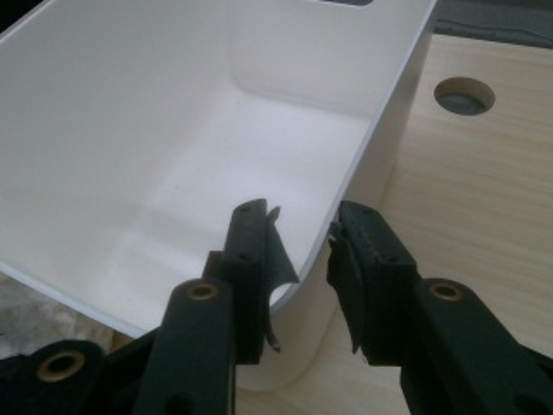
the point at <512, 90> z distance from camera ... 319 millimetres
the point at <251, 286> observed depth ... 75 millimetres
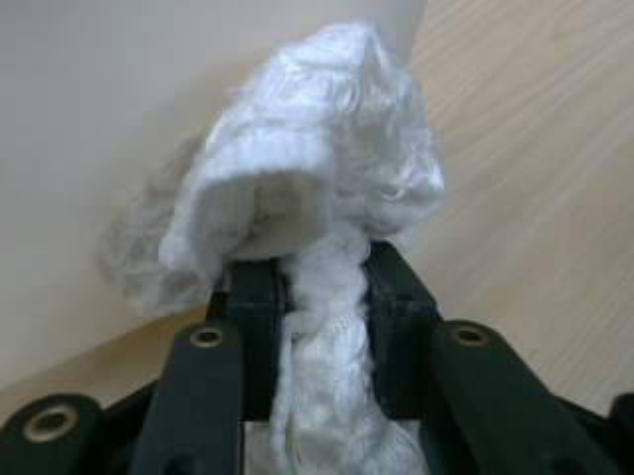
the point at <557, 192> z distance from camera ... 203 millimetres
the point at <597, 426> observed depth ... 64 millimetres
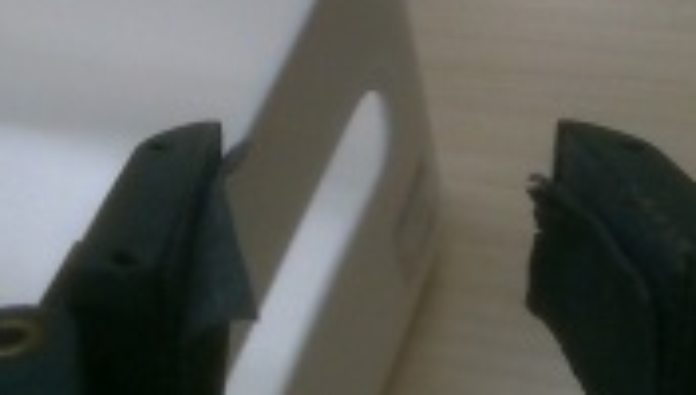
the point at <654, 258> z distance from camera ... 76 millimetres
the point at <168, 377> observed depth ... 74 millimetres
